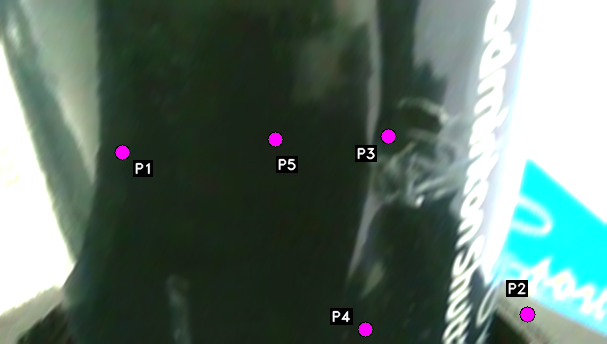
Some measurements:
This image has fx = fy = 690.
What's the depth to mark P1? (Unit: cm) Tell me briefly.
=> Estimated at 6.3 centimeters.
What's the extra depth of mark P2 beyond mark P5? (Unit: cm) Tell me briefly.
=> Close to 4.0 centimeters.
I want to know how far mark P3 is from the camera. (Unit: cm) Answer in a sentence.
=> It's 6.2 centimeters away.
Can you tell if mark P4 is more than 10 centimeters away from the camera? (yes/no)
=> no
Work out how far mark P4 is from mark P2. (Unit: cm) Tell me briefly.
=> About 3.7 centimeters.
